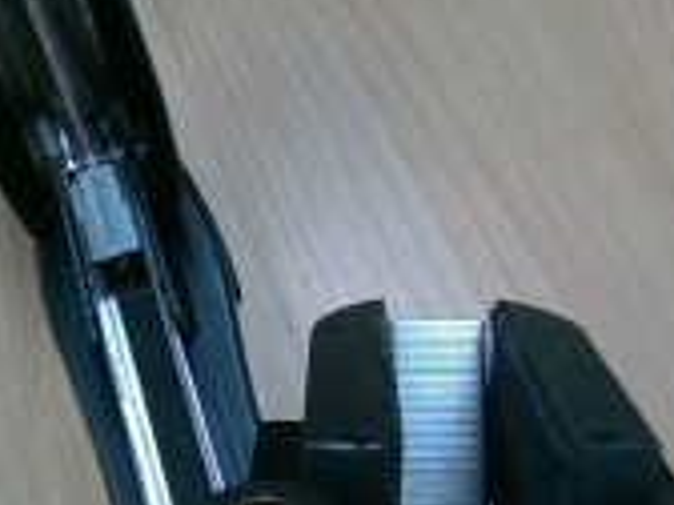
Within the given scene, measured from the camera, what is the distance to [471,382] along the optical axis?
100mm

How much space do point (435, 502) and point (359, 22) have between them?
246 millimetres

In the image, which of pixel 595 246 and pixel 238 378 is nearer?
pixel 238 378

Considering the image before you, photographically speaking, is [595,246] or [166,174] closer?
[166,174]

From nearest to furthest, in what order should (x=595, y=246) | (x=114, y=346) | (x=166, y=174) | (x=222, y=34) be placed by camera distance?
(x=114, y=346)
(x=166, y=174)
(x=595, y=246)
(x=222, y=34)

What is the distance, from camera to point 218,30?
1.043 ft

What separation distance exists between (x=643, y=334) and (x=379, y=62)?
130mm

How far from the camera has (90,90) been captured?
0.749 feet

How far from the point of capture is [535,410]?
0.265 feet

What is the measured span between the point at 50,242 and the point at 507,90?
6.11 inches

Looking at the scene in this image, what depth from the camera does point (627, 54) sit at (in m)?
0.302

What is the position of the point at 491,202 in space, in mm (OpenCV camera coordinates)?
(48, -15, 272)

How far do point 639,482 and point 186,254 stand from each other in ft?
0.610

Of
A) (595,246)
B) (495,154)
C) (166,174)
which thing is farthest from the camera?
(495,154)

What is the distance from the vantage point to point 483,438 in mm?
98

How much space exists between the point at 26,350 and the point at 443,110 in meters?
0.151

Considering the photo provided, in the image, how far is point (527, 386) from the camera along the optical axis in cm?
8.5

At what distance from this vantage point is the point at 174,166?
0.229 meters

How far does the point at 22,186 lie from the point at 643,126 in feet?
0.626

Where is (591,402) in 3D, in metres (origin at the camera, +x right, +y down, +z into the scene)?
(0.024, 0.014, 0.079)

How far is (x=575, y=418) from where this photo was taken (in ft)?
0.250

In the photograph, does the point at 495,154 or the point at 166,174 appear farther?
the point at 495,154

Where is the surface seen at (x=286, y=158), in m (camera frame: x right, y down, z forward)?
(-0.016, -0.030, 0.285)
